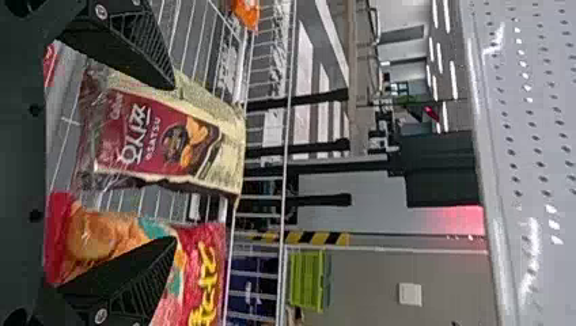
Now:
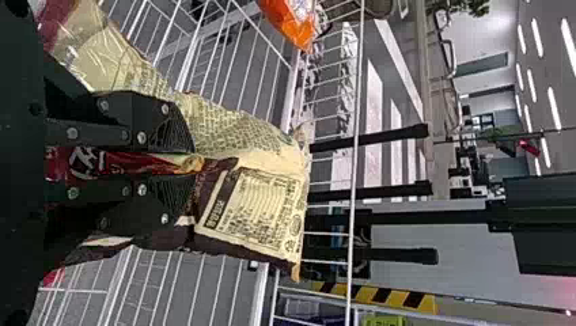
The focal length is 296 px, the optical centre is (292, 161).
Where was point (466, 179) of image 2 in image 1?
[383, 141]
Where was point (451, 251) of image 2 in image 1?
[361, 195]
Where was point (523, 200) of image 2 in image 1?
[412, 151]
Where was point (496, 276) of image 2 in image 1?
[394, 214]
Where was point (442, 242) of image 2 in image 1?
[354, 188]
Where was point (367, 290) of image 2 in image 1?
[294, 234]
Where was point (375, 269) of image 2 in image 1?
[302, 214]
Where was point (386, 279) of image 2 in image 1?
[310, 221]
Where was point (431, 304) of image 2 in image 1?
[345, 240]
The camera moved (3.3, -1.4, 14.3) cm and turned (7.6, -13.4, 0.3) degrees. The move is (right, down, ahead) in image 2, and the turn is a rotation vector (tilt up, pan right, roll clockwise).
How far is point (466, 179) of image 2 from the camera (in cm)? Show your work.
Same point in image 1: (383, 141)
Lens distortion: small
With the camera's turn undone = (383, 141) rotated by (-7.6, 13.4, -0.3) degrees = (466, 180)
Shift in y = 180 - 179 = 1 px, too small to triangulate
Estimated depth: about 770.5 cm
